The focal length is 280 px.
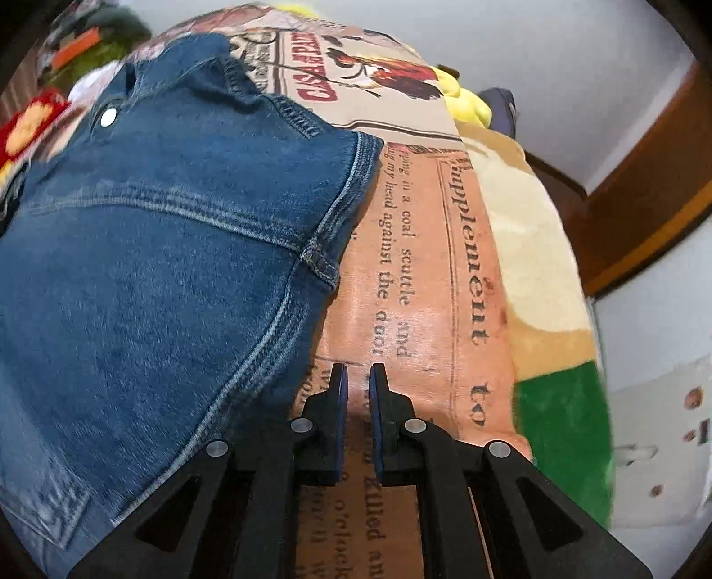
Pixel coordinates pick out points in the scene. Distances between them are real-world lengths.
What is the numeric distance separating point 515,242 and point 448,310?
89 mm

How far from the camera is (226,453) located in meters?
0.060

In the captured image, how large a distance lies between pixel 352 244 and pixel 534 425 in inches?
5.71

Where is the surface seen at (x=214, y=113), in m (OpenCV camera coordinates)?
(-0.107, -0.134, 0.158)

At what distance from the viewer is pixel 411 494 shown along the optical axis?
92mm

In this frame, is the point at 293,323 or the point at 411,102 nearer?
the point at 293,323

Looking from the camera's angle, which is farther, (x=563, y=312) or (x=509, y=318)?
(x=563, y=312)

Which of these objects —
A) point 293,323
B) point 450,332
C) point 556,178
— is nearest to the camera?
point 293,323

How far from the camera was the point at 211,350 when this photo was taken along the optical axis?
89mm

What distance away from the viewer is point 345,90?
23.7cm

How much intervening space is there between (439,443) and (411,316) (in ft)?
0.245

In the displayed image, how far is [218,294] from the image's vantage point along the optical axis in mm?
99

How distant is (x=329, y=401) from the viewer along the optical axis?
0.091 metres

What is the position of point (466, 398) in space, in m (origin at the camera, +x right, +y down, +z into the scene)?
(0.053, 0.052, 0.118)

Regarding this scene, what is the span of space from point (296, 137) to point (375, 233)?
0.089 m

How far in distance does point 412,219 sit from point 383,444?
131 millimetres

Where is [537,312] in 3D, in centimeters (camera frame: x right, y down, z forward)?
(11.7, 1.4, 15.0)

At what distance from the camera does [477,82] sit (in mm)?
1068

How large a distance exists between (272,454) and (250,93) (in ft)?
0.782

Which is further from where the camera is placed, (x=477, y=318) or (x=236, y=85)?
(x=236, y=85)

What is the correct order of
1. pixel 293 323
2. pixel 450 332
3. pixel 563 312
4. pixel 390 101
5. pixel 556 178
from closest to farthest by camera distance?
pixel 293 323, pixel 450 332, pixel 563 312, pixel 390 101, pixel 556 178

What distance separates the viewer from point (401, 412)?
0.283ft

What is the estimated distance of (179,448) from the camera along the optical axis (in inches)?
2.68
